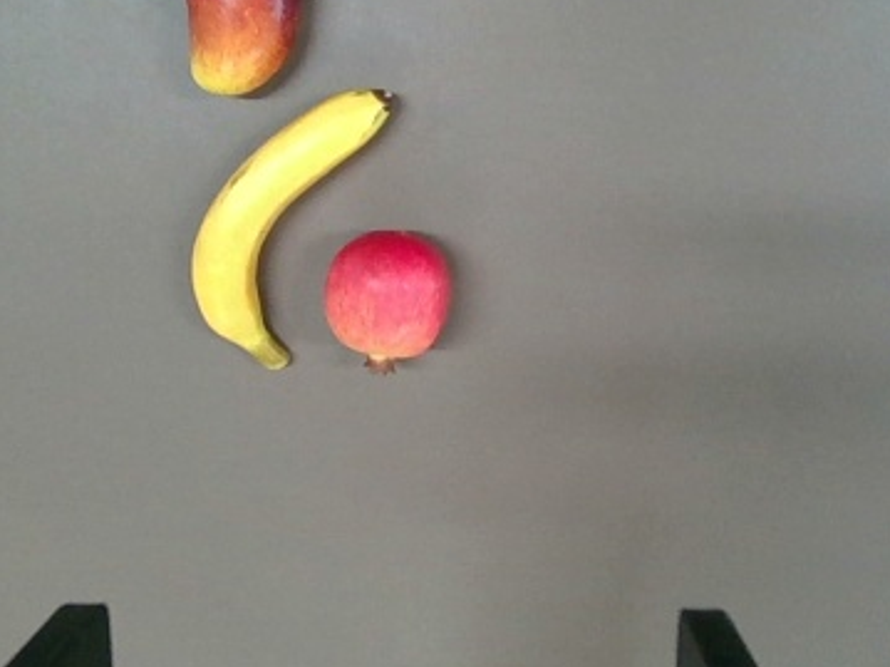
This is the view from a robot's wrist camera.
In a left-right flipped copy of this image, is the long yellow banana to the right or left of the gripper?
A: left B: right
B: right
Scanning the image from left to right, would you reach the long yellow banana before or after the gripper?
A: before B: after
A: before
